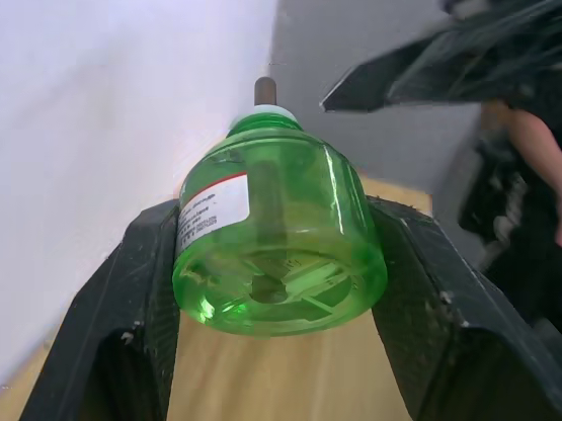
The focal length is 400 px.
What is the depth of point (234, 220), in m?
0.070
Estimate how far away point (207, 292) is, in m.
0.080
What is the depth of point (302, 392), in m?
0.267
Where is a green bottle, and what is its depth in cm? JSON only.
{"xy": [279, 254], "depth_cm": 6.9}
